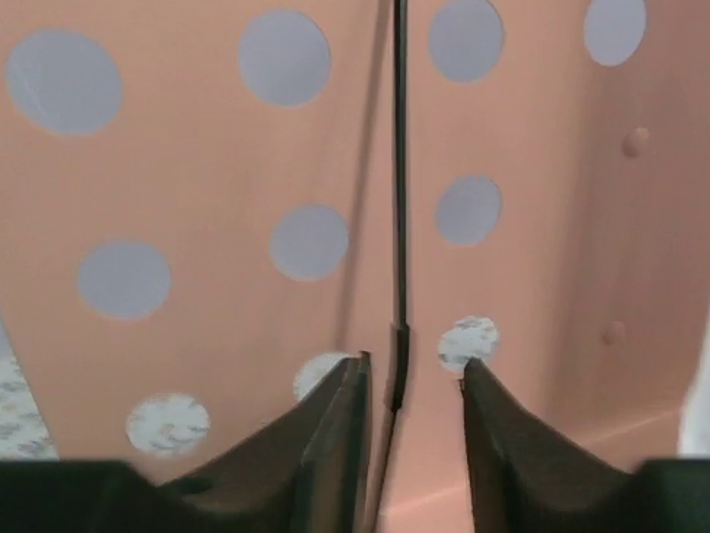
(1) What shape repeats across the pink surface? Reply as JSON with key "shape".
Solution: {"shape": "circle"}
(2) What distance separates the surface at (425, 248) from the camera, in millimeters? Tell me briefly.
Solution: Looks like 165 mm.
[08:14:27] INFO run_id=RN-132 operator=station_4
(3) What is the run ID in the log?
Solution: RN-132
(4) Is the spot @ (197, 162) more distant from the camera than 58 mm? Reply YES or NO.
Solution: YES
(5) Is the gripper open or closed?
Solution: Open
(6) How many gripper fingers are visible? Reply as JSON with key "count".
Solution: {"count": 2}
